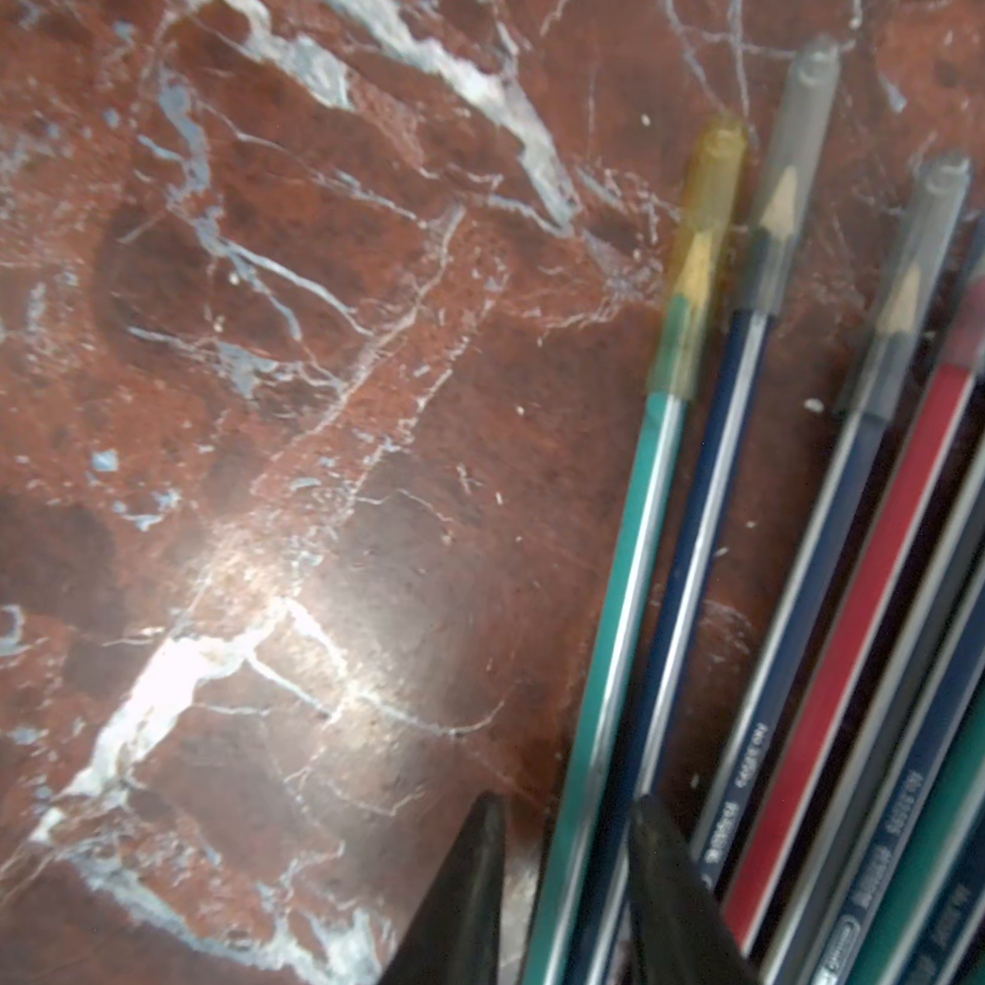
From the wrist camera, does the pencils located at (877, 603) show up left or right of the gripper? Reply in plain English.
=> The side of the gripper that the pencils located at (877, 603) is on is the right.
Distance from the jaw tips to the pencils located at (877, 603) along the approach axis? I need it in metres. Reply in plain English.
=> The pencils located at (877, 603) lies ahead of the gripper tips, along the gripper axis, by 0.021 metres.
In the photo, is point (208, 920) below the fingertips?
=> Yes.
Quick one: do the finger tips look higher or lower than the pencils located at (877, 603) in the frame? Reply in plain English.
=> The finger tips are lower in the frame.
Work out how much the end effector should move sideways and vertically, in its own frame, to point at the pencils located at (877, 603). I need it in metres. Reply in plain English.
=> The alignment correction needed for the pencils located at (877, 603) in the tool frame is 0.056 metres to the right and 0.027 metres up.
